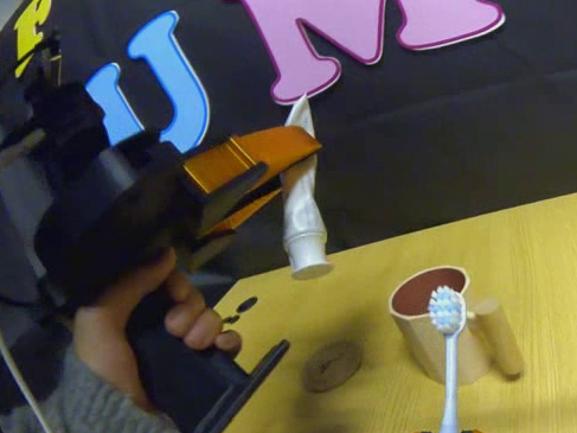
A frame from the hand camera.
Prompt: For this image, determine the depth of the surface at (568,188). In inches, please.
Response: 18.5 in

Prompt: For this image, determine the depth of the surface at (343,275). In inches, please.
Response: 25.9 in

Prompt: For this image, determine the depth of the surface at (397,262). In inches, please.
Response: 23.1 in

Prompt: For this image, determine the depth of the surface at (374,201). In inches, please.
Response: 25.4 in

